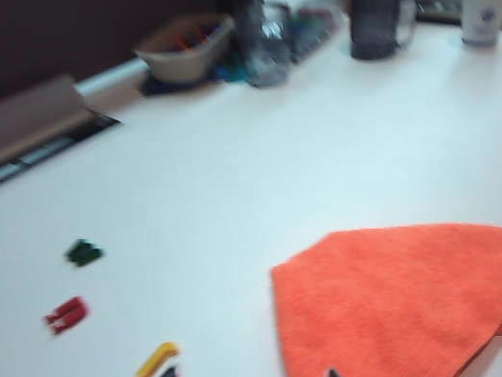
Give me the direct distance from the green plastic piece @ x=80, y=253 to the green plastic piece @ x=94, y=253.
1.2 cm
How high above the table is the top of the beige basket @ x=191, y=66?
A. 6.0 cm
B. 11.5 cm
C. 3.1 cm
A. 6.0 cm
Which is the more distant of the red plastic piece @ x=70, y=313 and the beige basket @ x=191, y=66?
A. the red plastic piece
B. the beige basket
B. the beige basket
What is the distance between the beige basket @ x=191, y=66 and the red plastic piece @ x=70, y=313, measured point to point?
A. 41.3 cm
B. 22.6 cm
A. 41.3 cm
